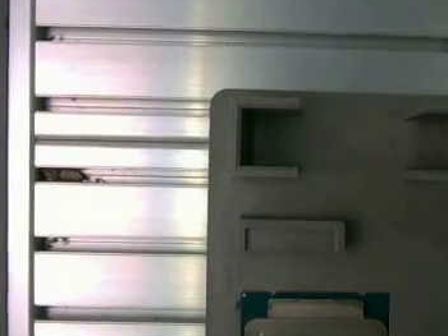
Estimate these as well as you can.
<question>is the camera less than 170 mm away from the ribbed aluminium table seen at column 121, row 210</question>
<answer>no</answer>
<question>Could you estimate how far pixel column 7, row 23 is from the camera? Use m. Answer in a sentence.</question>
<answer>Pixel column 7, row 23 is at a depth of 0.305 m.</answer>
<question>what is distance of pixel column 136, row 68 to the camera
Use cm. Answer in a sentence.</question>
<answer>Measured from the camera, pixel column 136, row 68 is 29.5 cm away.</answer>
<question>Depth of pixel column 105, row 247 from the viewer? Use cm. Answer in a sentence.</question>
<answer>The camera is separated from pixel column 105, row 247 by 29.9 cm.</answer>
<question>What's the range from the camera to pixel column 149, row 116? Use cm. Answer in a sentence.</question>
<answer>Pixel column 149, row 116 appears at a camera distance of 29.5 cm.</answer>
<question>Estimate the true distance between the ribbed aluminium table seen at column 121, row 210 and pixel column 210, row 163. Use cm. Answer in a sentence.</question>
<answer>The 3D distance between the ribbed aluminium table seen at column 121, row 210 and pixel column 210, row 163 comes to 5.9 cm.</answer>
